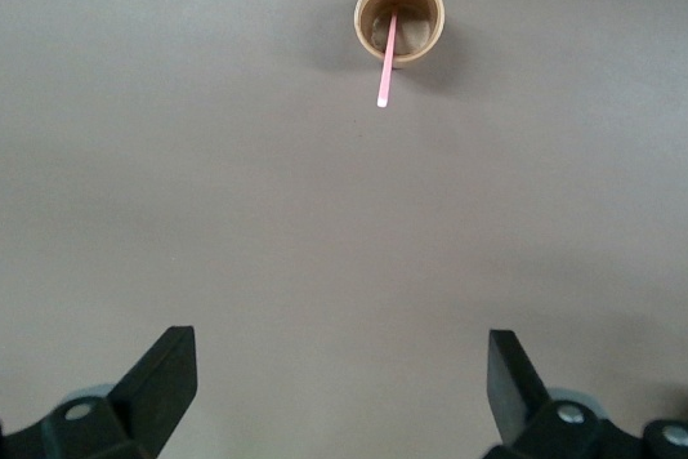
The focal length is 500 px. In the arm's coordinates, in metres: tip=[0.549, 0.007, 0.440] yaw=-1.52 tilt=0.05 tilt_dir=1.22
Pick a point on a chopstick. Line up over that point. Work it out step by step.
Chopstick: pixel (387, 65)
Going straight down, the gripper lands at: (385, 173)
Gap right in the picture ≈ 0.008 m
Gap up in the picture ≈ 0.116 m
Picture right, in the arm's axes = (cos(yaw), sin(yaw)) = (cos(-1.52), sin(-1.52)) = (0.051, -0.999)
Picture up, in the arm's axes = (-sin(yaw), cos(yaw)) = (0.999, 0.051)
Move = gap right × picture right + gap up × picture up = 0.008 × (0.051, -0.999) + 0.116 × (0.999, 0.051) = (0.116, -0.002) m
Goal = tip + move = (0.549, 0.007) + (0.116, -0.002) = (0.665, 0.005) m
Length of the move = √(0.116² + (-0.002)²) = 0.116 m
Already lined up (within 0.02 m)? 0.116 ≥ 0.02, so no
